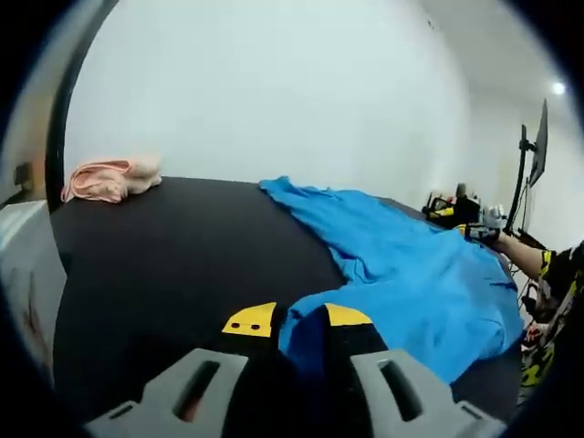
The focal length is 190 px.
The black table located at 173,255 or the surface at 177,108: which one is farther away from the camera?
Looks like the surface at 177,108.
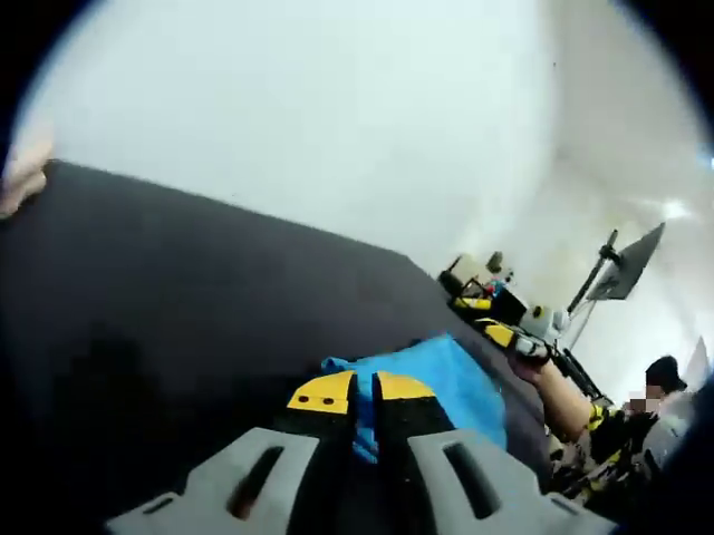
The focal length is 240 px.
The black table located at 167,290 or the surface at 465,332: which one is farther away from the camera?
Looks like the surface at 465,332.
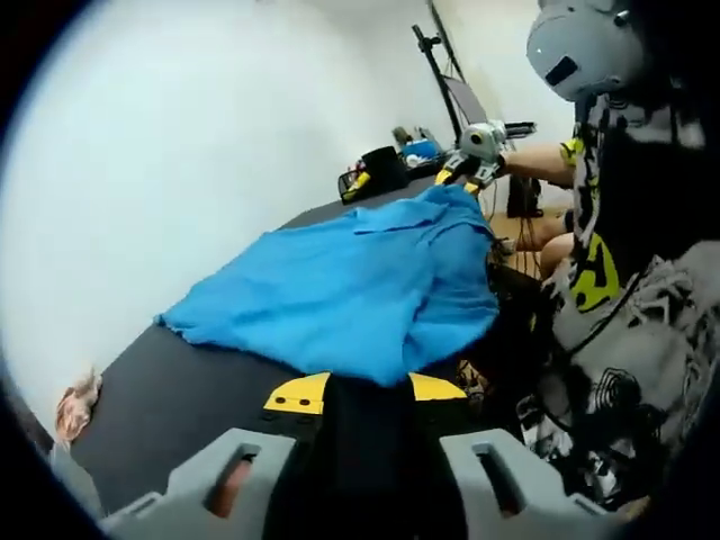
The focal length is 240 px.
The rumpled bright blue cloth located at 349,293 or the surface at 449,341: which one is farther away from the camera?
Looks like the rumpled bright blue cloth located at 349,293.
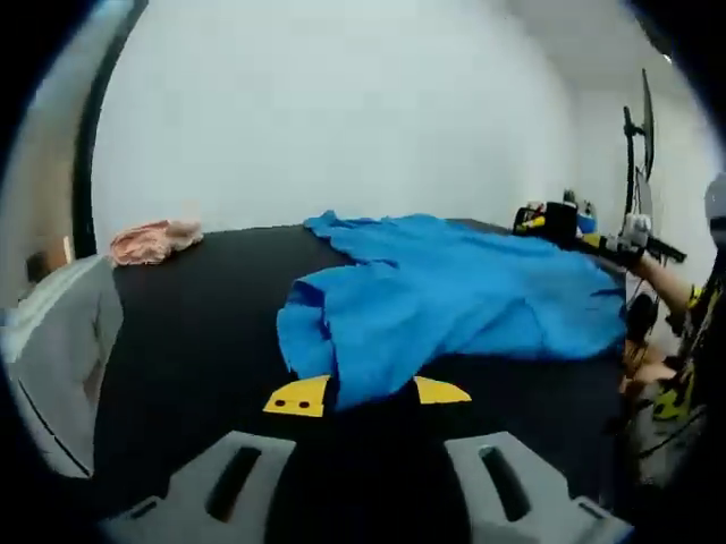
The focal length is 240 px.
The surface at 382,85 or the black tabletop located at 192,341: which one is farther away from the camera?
Looks like the surface at 382,85.
